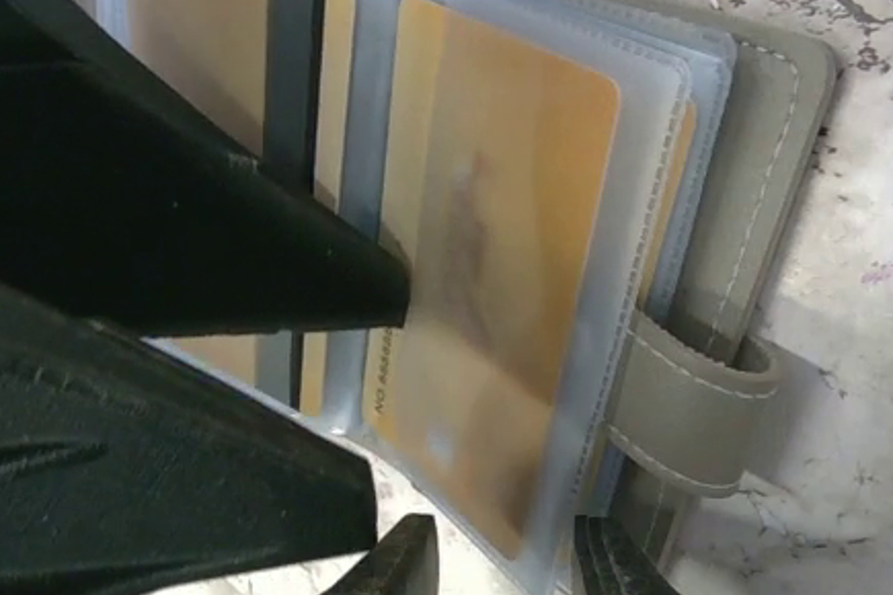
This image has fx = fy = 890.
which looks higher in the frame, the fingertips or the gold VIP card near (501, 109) the gold VIP card near (501, 109)
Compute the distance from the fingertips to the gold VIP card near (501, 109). 6.7 cm
